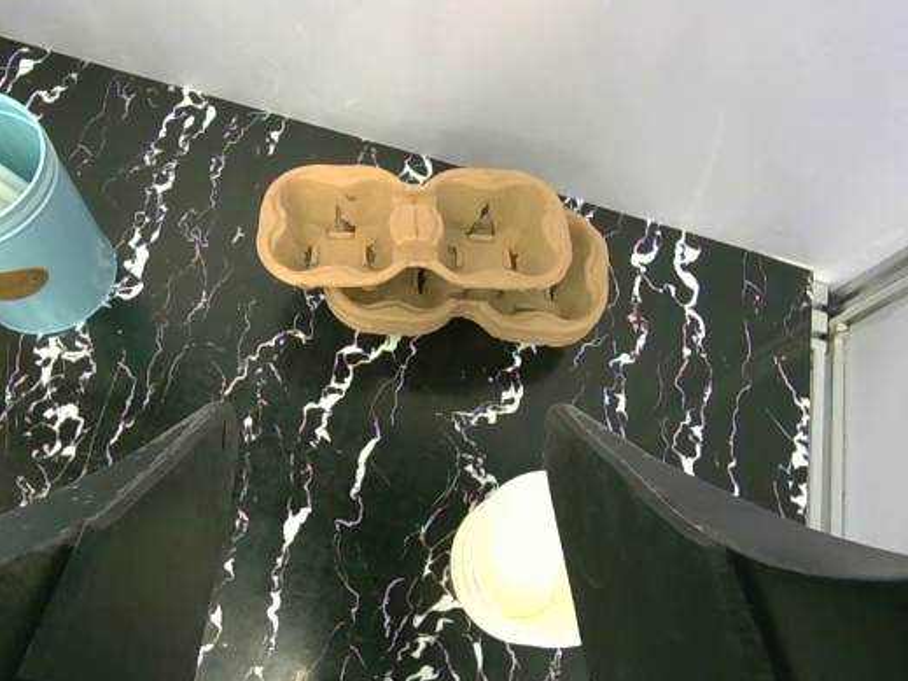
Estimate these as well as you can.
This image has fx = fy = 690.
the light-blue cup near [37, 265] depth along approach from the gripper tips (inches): 10
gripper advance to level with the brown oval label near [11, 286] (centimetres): 24
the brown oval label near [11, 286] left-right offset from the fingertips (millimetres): 257 to the left
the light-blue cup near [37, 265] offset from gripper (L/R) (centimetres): 24 to the left
